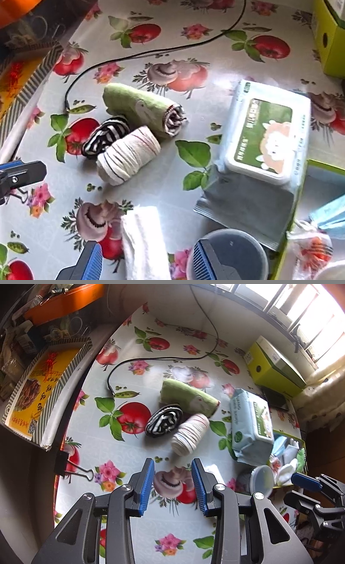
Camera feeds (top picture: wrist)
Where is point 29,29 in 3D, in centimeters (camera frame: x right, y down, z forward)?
(-34.8, -30.4, 48.7)

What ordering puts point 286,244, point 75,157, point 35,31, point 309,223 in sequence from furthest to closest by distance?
point 35,31 → point 75,157 → point 309,223 → point 286,244

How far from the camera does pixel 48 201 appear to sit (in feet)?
1.03

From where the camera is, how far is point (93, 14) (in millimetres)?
443

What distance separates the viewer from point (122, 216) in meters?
0.25

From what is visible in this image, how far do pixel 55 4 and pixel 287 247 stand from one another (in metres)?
0.70

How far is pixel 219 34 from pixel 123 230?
37.1 cm

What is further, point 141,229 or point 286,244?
point 141,229

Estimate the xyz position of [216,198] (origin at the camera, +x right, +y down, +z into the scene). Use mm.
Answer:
(45, 57, 230)

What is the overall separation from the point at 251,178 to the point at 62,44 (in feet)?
1.74

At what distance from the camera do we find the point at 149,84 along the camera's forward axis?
376mm

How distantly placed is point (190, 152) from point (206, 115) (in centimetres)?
5.9

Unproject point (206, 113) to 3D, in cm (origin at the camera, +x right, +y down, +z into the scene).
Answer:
(4.6, -3.7, 32.5)

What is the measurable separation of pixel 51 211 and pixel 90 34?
358mm

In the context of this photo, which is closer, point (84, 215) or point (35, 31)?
point (84, 215)

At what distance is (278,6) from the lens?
421 millimetres

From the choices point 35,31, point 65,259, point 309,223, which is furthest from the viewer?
point 35,31

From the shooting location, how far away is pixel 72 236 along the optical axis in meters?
0.28

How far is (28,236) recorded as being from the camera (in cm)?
29.1

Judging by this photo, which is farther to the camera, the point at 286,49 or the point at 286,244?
the point at 286,49

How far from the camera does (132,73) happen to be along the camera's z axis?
400mm

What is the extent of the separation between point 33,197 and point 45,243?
82 mm

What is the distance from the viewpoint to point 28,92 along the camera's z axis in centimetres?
45.0
